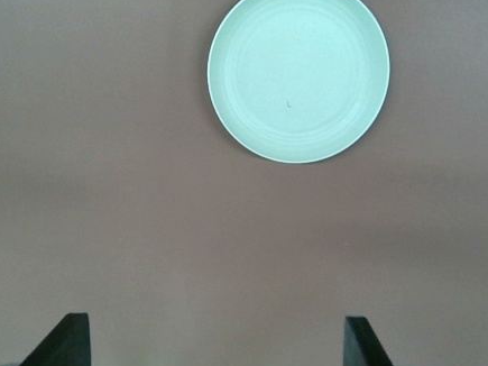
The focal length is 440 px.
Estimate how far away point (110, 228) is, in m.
0.627
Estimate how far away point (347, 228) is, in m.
0.617
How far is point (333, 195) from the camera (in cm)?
60.5
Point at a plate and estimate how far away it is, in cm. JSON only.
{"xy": [297, 65], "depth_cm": 55.5}
